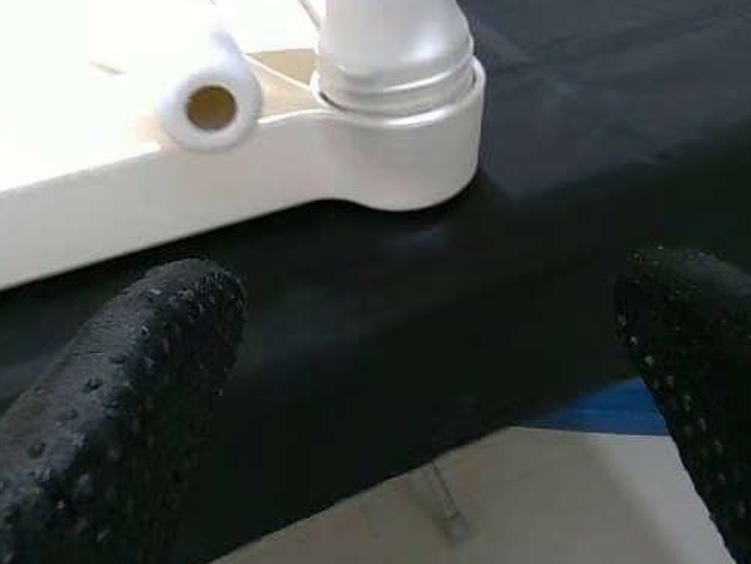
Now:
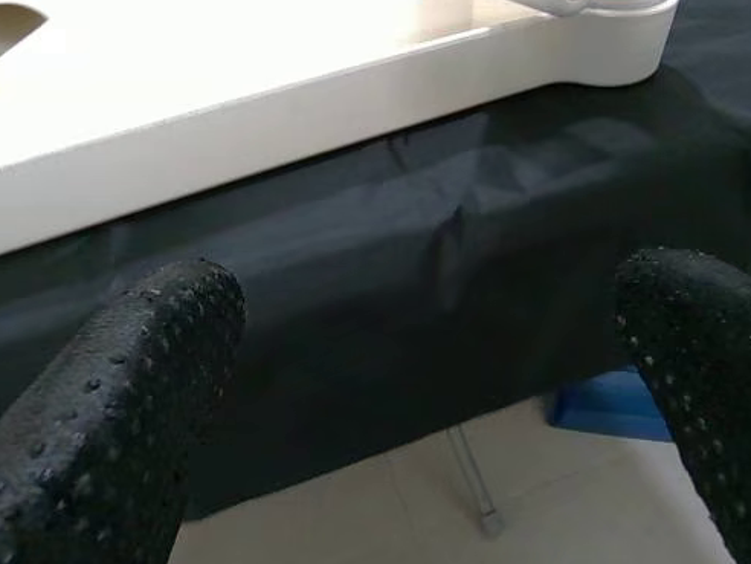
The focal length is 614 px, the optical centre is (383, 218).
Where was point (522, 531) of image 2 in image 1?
[488, 533]
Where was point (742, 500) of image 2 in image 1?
on the gripper
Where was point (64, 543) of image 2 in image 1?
on the gripper
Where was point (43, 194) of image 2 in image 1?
out of view
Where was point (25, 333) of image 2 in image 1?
out of view
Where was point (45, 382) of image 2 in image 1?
on the gripper
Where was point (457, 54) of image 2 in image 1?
hidden
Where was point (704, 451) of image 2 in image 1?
on the gripper
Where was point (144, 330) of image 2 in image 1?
on the gripper
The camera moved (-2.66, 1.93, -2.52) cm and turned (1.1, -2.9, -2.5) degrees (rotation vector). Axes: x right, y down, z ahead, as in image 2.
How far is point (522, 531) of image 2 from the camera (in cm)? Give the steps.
Same point in image 1: (488, 533)
Lens distortion: small
With the camera's turn undone = (488, 533) rotated by (-1.1, 2.9, 2.5) degrees = (507, 556)
Parallax in y = 556 − 531 = 25 px
Pixels from centre = 556 − 218 = 338 px
Depth = (focal length × move down − pixels from centre × move ahead) / parallax = (614 × 1.93 − 338 × (-2.52)) / 25 = (1185.02 − (-851.76)) / 25 = 2036.78 / 25 = 81.5 cm
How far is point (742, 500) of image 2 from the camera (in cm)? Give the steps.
Same point in image 1: it moves with the camera, so can't triangulate
Depth ≈ 7.0 cm
